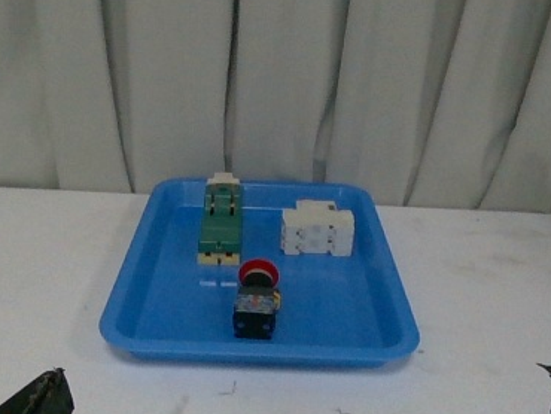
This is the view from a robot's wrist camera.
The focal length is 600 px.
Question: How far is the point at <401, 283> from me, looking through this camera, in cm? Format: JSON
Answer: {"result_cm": 54.4}

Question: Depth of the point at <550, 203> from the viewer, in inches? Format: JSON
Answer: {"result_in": 29.4}

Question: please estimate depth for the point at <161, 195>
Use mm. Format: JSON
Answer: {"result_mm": 679}

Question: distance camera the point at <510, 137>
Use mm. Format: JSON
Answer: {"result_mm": 695}

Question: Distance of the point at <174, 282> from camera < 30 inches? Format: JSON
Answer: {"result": true}

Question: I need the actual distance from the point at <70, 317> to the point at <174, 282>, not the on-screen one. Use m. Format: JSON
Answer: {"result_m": 0.105}

